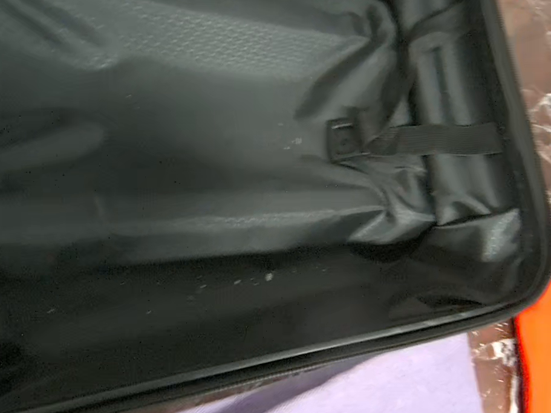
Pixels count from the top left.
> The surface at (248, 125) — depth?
310 mm
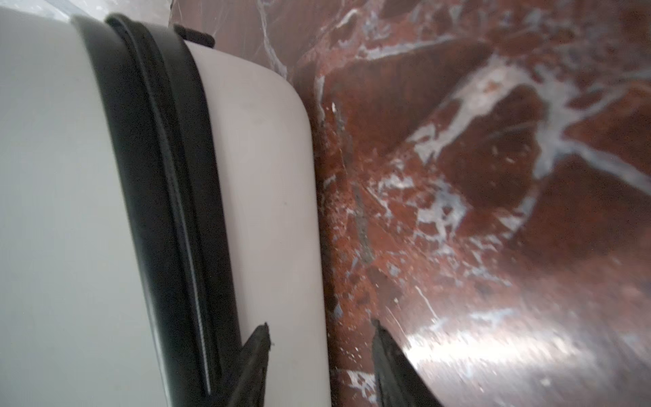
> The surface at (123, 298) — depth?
92 mm
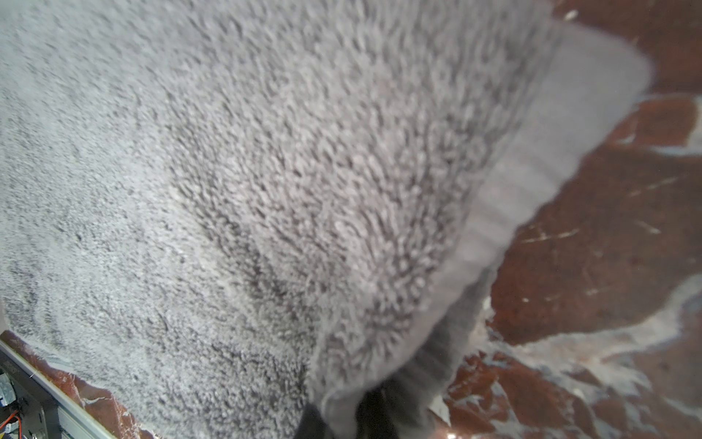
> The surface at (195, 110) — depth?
74 mm
